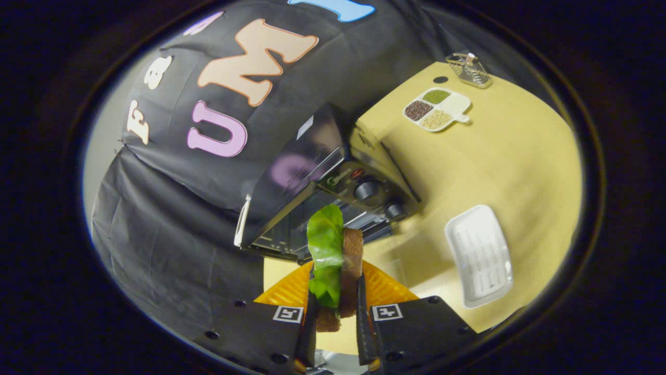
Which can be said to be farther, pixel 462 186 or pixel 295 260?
pixel 295 260

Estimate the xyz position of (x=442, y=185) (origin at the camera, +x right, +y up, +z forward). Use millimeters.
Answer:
(183, 18, 258)

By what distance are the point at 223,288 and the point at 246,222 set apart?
64.3cm

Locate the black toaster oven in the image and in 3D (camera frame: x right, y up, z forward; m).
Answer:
[312, 182], at (-0.025, 0.014, 0.174)

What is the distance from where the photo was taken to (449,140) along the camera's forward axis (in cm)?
27.1

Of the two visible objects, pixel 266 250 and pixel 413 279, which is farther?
pixel 266 250

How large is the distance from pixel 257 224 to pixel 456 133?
1.380 ft

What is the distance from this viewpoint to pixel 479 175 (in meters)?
0.206

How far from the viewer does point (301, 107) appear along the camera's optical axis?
0.533 m

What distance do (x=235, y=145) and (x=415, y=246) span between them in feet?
2.501

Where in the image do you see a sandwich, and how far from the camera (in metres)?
(335, 260), 0.104 metres

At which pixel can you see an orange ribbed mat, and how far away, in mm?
(382,289), 86 mm

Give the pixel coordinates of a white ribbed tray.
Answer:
(481,255)

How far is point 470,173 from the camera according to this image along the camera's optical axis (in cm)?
22.2

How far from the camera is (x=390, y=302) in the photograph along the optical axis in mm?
71

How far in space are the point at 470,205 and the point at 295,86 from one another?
0.617 meters

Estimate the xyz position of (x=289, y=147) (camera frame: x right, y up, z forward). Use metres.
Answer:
(-0.094, 0.107, 0.315)

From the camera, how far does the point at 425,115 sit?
1.064ft

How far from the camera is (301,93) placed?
19.06 inches

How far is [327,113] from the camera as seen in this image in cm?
25.6

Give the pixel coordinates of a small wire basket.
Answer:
(468, 69)

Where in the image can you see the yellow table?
[510,161]

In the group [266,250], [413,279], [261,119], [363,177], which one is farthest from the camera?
[261,119]
